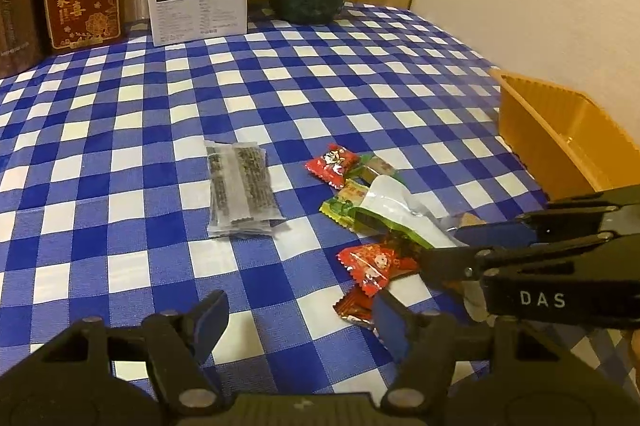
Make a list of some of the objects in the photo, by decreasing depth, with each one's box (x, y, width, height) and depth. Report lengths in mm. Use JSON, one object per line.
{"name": "red candy wrapper", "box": [305, 144, 53, 46], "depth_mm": 265}
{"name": "clear plastic snack packet", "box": [205, 141, 79, 96], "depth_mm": 225}
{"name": "red snack pouch", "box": [337, 244, 59, 53], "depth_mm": 205}
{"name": "red snack pouch", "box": [334, 285, 39, 44], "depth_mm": 193}

